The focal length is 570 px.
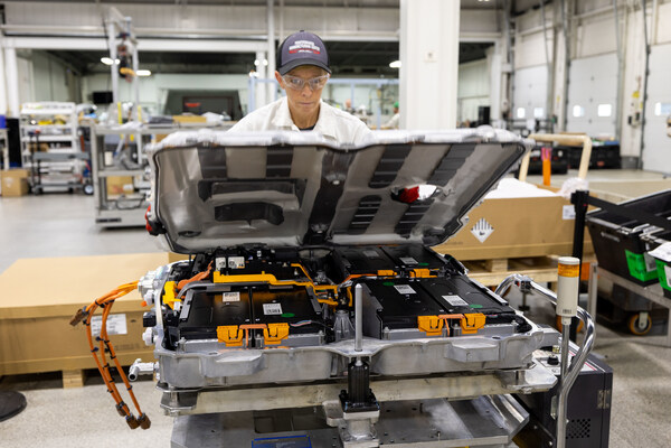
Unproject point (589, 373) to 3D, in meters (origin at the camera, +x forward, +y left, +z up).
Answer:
(2.14, -0.96, -0.56)

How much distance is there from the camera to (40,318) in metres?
3.11

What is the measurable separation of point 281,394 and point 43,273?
284cm

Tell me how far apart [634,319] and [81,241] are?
600 cm

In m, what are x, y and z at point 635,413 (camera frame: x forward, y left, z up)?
(2.88, -1.52, -0.96)

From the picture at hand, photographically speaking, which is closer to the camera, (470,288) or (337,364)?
(337,364)

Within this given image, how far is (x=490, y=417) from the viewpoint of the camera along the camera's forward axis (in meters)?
1.67

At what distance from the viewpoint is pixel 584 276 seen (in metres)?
3.96

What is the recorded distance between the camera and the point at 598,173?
35.8 feet

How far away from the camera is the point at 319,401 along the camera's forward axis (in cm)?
142

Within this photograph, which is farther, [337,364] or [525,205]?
[525,205]

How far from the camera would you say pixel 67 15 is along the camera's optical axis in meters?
13.5

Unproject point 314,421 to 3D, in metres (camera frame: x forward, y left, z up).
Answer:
(1.69, 0.06, -0.58)

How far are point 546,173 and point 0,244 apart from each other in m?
6.13

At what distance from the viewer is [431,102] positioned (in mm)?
5824

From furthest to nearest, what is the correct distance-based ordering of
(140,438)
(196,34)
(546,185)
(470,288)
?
1. (196,34)
2. (546,185)
3. (140,438)
4. (470,288)

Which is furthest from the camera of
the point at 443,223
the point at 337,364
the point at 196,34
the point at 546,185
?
the point at 196,34

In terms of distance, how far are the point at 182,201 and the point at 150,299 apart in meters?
0.33

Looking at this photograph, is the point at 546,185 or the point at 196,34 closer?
the point at 546,185

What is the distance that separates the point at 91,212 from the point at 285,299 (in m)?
8.51

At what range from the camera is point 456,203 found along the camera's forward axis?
6.07 feet

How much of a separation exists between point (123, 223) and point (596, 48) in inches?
422

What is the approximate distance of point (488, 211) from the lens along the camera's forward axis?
3635 mm
